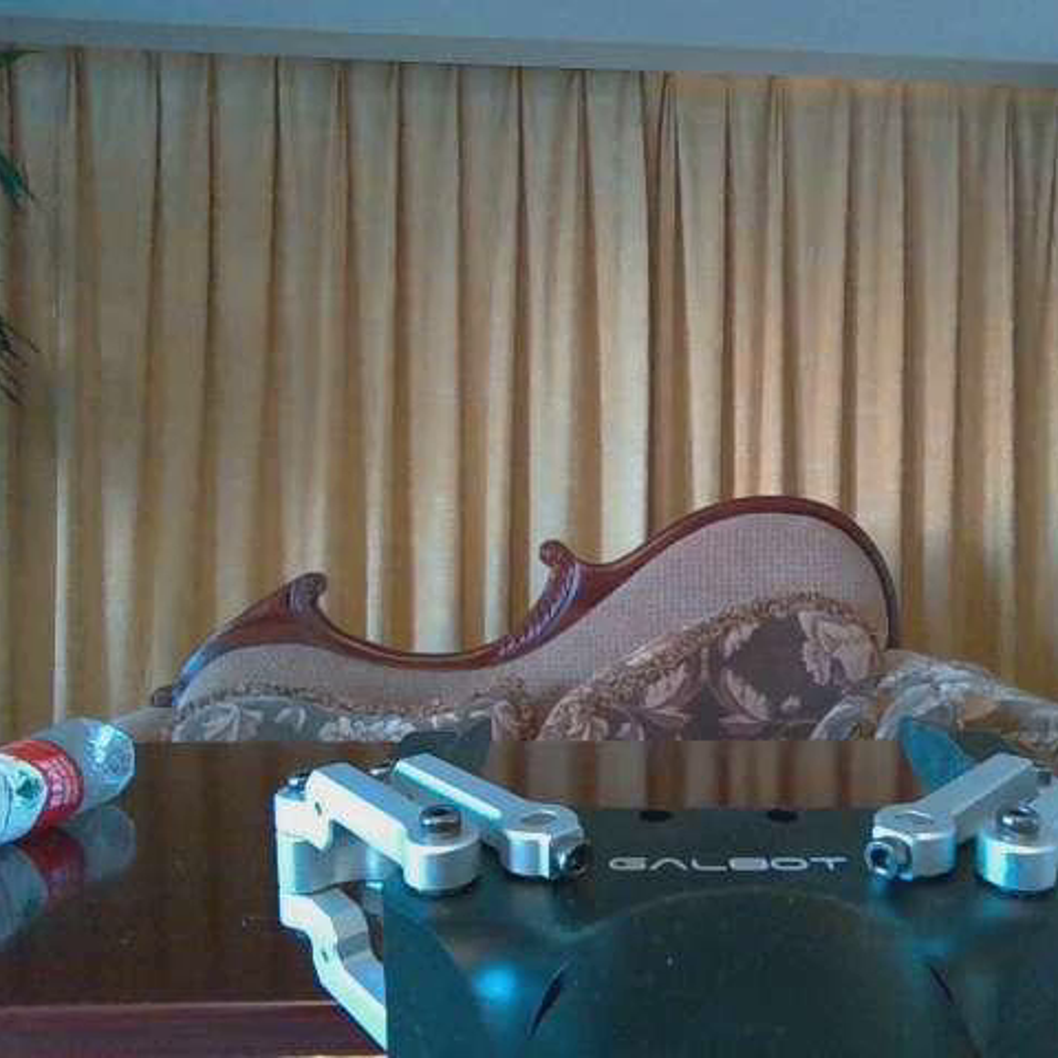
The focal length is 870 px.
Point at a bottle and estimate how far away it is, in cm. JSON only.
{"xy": [31, 783], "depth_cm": 56.3}
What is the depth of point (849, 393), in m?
2.636
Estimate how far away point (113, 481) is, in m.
2.448
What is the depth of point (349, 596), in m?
2.497
